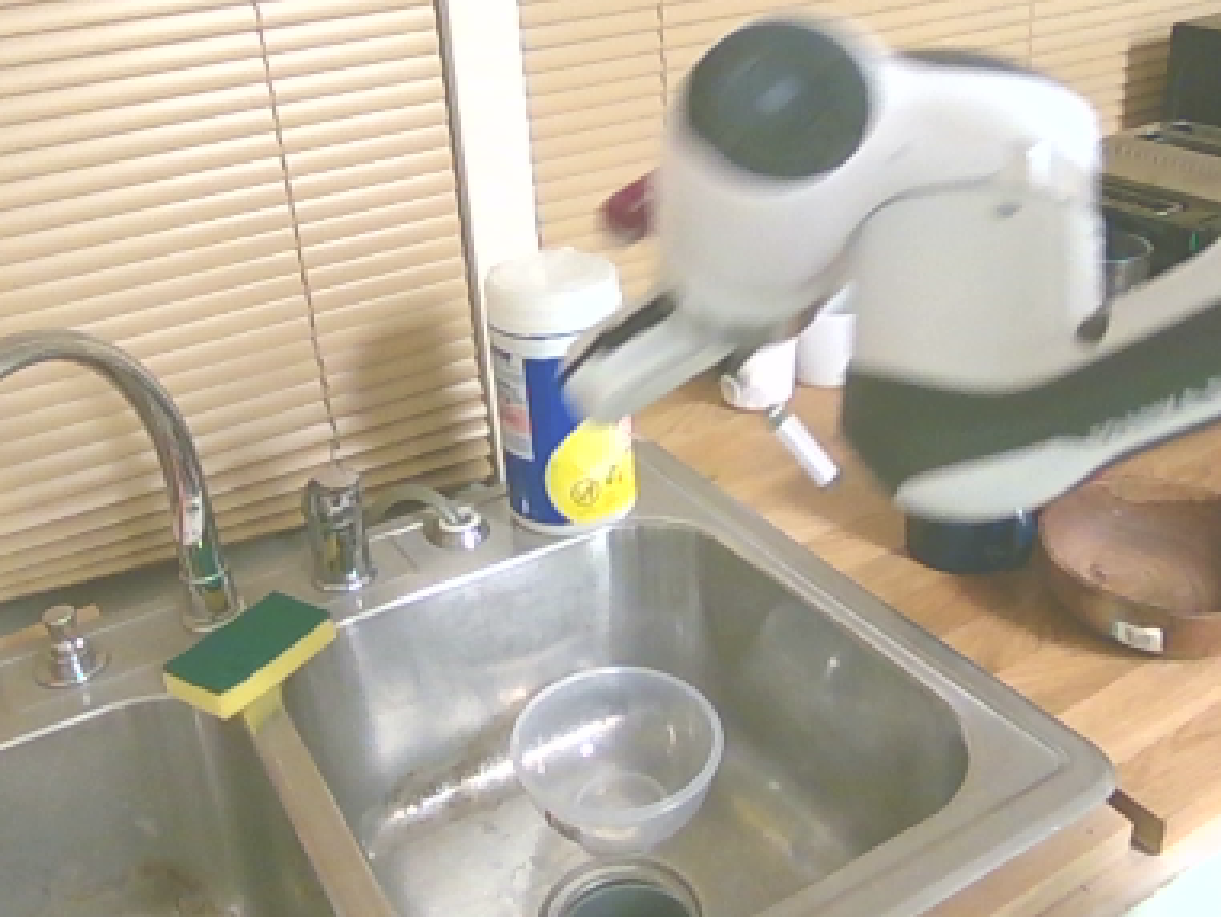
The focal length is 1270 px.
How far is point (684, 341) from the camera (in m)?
0.623
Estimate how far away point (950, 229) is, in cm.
48.6
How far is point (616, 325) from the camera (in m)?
0.626
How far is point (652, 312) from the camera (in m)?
0.609
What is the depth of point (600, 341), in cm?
60.6
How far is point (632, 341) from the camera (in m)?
0.619
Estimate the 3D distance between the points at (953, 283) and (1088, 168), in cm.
7.9
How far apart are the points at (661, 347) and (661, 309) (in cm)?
2.2
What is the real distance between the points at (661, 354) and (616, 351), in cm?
2.5
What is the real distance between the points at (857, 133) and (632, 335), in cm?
18.5
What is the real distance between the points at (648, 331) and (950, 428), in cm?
18.4
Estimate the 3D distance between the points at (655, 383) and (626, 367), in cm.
4.0
